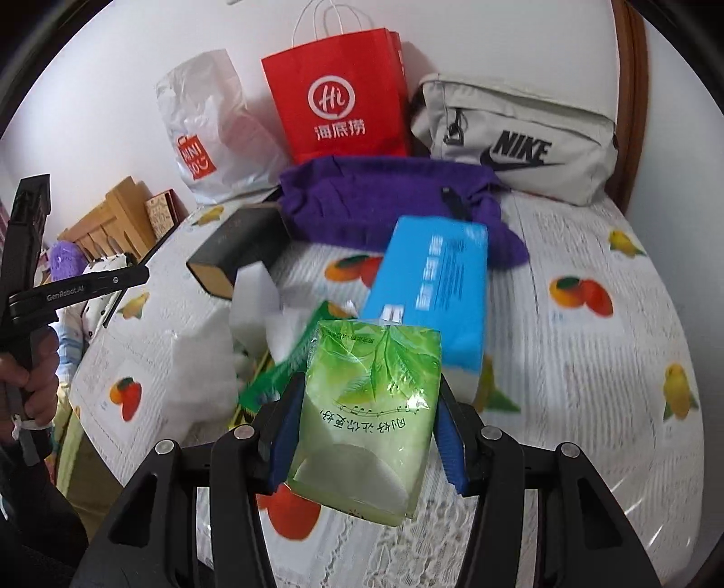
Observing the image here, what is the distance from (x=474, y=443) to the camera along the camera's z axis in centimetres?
7.2

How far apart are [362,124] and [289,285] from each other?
31.9 centimetres

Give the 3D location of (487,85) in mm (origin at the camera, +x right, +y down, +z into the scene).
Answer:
(179, -333, 289)

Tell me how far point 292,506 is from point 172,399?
17.4 centimetres

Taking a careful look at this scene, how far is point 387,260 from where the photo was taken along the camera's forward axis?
22.6 cm

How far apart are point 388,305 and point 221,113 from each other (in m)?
0.468

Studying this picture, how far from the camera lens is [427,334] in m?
0.111

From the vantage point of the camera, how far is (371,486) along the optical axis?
83mm

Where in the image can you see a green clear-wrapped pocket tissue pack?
(367, 421)

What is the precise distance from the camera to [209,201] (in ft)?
1.713

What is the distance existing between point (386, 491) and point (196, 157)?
0.589m

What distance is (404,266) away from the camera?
0.707 ft

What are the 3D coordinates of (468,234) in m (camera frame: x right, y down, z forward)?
(0.087, -0.064, 0.227)

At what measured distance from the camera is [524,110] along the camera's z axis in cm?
29.2

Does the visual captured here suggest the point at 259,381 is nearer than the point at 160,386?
Yes

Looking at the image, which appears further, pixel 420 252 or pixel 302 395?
pixel 420 252

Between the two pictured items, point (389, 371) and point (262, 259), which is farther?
point (262, 259)

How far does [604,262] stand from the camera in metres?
0.257
